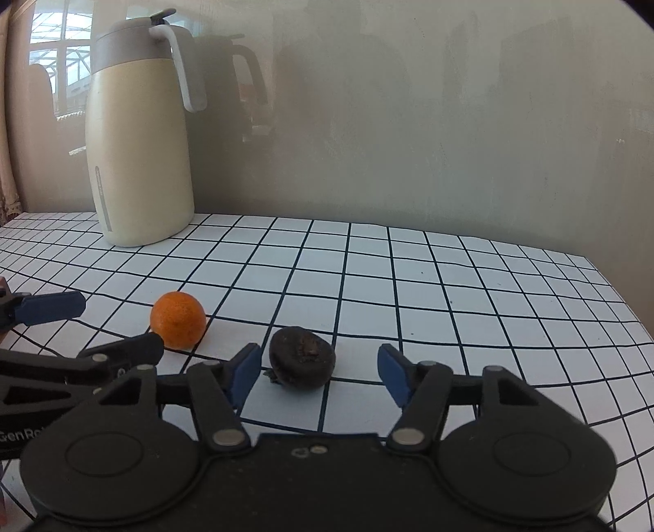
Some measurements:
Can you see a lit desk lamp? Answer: no
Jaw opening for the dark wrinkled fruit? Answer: The dark wrinkled fruit: about 4.0 cm.
